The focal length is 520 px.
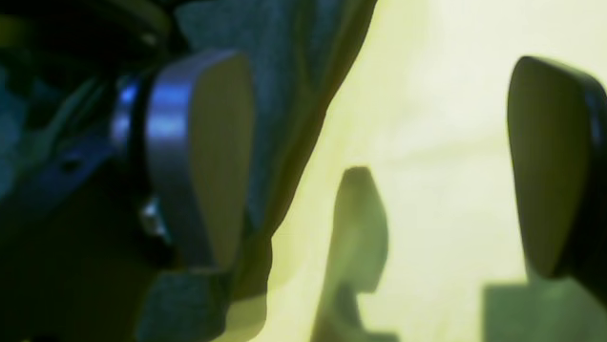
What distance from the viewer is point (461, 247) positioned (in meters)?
0.20

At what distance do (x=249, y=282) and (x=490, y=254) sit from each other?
0.308 feet

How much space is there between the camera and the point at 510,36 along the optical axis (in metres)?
0.20

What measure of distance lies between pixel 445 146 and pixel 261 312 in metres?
0.10

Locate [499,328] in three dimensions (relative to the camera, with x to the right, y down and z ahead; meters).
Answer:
(0.074, 0.058, 0.196)

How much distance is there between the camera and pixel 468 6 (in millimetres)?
204

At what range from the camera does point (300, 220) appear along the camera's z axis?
0.714 ft

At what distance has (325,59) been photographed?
0.20m

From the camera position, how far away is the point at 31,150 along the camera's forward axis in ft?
0.76

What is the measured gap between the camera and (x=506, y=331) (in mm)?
196

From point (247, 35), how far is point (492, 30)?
9.6 centimetres

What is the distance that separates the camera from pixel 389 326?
0.676ft

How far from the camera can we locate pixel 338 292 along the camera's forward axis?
0.21 m

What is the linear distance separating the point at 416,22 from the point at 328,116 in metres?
0.05

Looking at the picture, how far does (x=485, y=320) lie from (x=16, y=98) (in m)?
0.21

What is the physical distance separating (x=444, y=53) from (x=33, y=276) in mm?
173

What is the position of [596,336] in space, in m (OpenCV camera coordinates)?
(0.107, 0.060, 0.188)

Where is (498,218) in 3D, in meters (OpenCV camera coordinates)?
(0.076, 0.018, 0.199)
